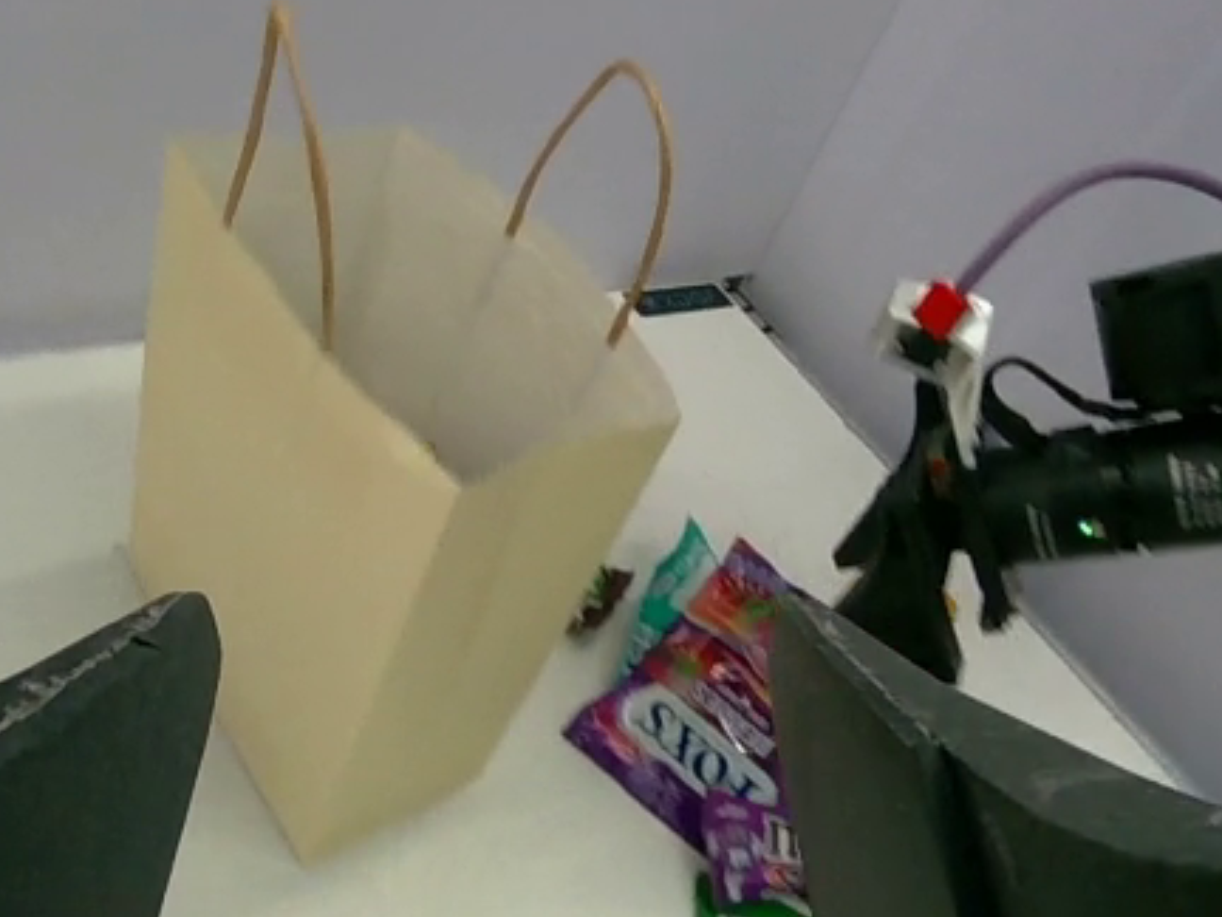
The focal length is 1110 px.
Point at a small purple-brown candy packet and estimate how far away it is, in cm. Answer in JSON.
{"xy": [753, 856], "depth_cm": 58.3}
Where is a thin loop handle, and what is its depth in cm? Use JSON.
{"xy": [620, 318], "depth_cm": 46.2}
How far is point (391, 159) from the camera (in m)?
0.509
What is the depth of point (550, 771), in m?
0.613
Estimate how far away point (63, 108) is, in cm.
61.8
